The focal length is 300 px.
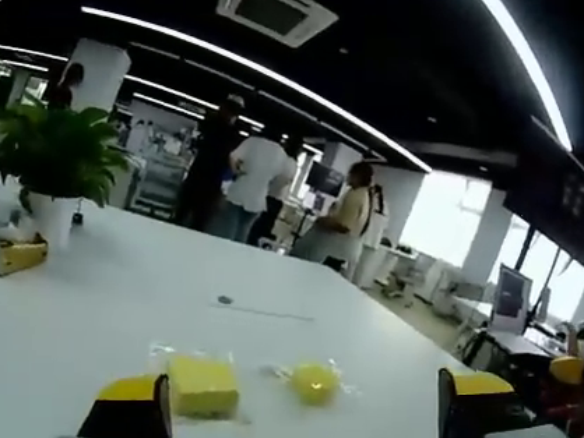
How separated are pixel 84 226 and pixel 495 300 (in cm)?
135.0

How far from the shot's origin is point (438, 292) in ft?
15.32

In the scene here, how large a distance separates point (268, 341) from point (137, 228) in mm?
648

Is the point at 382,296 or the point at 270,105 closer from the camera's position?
the point at 382,296

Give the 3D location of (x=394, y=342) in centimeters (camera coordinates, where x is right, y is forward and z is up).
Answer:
(30.0, 77.5, -35.9)

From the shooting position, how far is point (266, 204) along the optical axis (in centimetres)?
294.0

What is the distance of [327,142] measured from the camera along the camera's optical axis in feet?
22.24

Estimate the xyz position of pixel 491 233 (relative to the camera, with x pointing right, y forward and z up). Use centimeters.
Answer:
(357.0, 445.1, -20.9)

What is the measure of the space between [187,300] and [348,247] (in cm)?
213.1

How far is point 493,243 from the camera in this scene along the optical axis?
435.7 centimetres

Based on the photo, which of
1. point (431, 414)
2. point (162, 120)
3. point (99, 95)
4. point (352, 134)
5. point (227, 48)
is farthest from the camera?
point (352, 134)

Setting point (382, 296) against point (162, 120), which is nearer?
point (382, 296)

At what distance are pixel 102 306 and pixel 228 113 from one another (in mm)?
2787

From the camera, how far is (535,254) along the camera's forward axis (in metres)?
3.61

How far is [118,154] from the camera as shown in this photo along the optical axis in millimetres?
613

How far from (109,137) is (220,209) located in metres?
2.37

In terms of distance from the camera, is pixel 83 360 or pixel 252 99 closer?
pixel 83 360

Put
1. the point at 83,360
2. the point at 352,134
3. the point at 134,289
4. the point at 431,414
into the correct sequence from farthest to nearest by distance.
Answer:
the point at 352,134, the point at 134,289, the point at 431,414, the point at 83,360

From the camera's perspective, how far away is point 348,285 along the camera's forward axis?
1277 mm

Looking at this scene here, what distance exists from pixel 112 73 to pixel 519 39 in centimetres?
591.2

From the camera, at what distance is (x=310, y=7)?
1963 mm

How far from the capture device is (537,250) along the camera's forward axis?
3603mm

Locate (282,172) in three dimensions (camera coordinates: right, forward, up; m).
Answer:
(-0.088, 2.806, 0.447)
